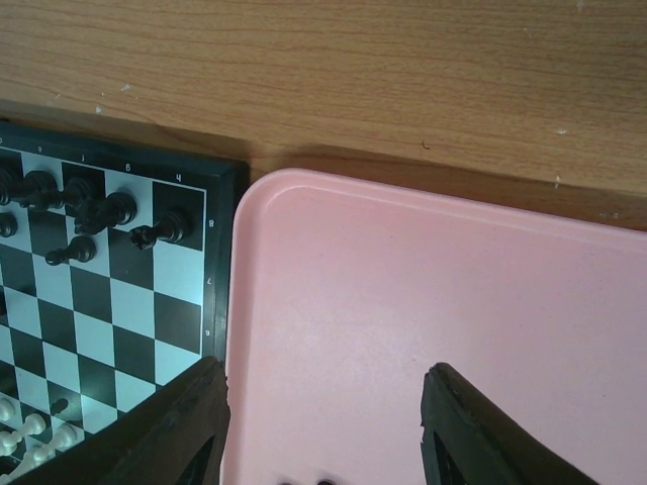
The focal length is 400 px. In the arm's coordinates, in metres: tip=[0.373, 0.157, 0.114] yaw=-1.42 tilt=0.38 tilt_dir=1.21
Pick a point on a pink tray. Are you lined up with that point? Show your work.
Pink tray: at (365, 283)
Going straight down, the gripper lands at: (399, 261)
Error right in the image ~ -0.015 m
Error up in the image ~ -0.013 m
Image right, in the arm's axes = (cos(yaw), sin(yaw)) = (cos(-1.42), sin(-1.42)) = (0.150, -0.989)
Image up, in the arm's axes = (-sin(yaw), cos(yaw)) = (0.989, 0.150)
Move = error right * image right + error up * image up = -0.015 * (0.150, -0.989) + (-0.013) * (0.989, 0.150) = (-0.015, 0.013) m
Goal = tip + move = (0.373, 0.157) + (-0.015, 0.013) = (0.358, 0.170) m
Distance to move = sqrt((-0.015)**2 + 0.013**2) = 0.01985 m
Lined up (within 0.02 m)? 0.01985 < 0.02, so yes
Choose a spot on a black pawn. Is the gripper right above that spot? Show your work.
Black pawn: at (82, 250)
Going straight down, the gripper lands at: (399, 261)
Error right in the image ~ -0.174 m
Error up in the image ~ -0.006 m, after correcting for the viewing angle (in raw pixels, the point is above the landing spot)
Image right, in the arm's axes = (cos(yaw), sin(yaw)) = (cos(-1.42), sin(-1.42)) = (0.150, -0.989)
Image up, in the arm's axes = (-sin(yaw), cos(yaw)) = (0.989, 0.150)
Move = error right * image right + error up * image up = -0.174 * (0.150, -0.989) + (-0.006) * (0.989, 0.150) = (-0.032, 0.171) m
Goal = tip + move = (0.373, 0.157) + (-0.032, 0.171) = (0.341, 0.328) m
Distance to move = sqrt((-0.032)**2 + 0.171**2) = 0.174 m
Lined up (within 0.02 m)? 0.174 >= 0.02, so no
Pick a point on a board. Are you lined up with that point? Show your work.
Board: at (97, 332)
Going straight down, the gripper lands at: (399, 261)
Error right in the image ~ -0.183 m
Error up in the image ~ -0.064 m
Image right, in the arm's axes = (cos(yaw), sin(yaw)) = (cos(-1.42), sin(-1.42)) = (0.150, -0.989)
Image up, in the arm's axes = (-sin(yaw), cos(yaw)) = (0.989, 0.150)
Move = error right * image right + error up * image up = -0.183 * (0.150, -0.989) + (-0.064) * (0.989, 0.150) = (-0.091, 0.171) m
Goal = tip + move = (0.373, 0.157) + (-0.091, 0.171) = (0.282, 0.328) m
Distance to move = sqrt((-0.091)**2 + 0.171**2) = 0.194 m
Lined up (within 0.02 m)? 0.194 >= 0.02, so no
